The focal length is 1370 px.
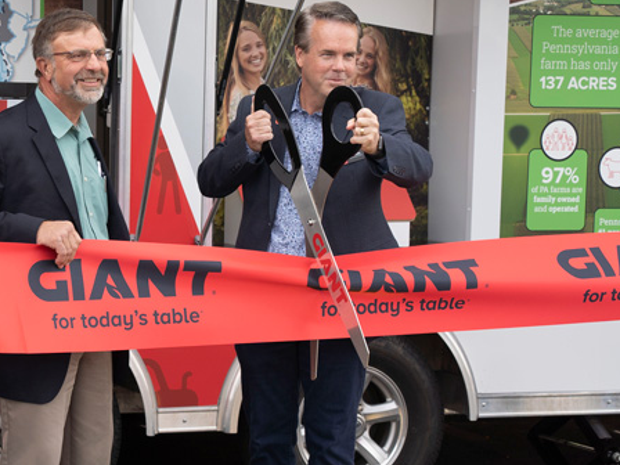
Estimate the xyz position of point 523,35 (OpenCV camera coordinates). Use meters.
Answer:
(0.86, -0.81, 5.75)

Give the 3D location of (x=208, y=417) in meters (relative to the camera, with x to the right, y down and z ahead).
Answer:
(-0.40, 0.72, 5.36)

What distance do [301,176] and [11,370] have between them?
3.52 feet

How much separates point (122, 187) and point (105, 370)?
41.0 inches

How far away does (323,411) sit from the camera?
14.7 feet

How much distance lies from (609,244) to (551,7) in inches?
47.2

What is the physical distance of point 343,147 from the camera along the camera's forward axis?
4.25m

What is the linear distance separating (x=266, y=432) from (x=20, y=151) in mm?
1262

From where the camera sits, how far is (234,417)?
17.6ft

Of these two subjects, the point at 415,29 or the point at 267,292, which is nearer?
the point at 267,292

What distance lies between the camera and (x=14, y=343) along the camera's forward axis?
4.11 metres

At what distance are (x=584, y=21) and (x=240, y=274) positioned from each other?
215 cm

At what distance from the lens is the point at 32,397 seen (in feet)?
13.4

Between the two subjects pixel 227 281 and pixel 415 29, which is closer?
pixel 227 281

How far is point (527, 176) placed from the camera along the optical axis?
5799mm

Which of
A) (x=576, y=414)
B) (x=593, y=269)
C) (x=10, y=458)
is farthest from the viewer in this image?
(x=576, y=414)

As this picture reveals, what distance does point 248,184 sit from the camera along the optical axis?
14.9 feet

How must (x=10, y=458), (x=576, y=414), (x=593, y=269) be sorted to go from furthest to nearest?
(x=576, y=414) → (x=593, y=269) → (x=10, y=458)

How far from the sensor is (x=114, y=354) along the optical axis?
477 cm

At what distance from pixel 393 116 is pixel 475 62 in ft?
4.26

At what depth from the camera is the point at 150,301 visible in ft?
14.5

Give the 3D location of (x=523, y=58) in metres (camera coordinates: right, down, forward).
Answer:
(0.86, -0.71, 5.76)

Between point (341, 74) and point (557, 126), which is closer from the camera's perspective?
point (341, 74)
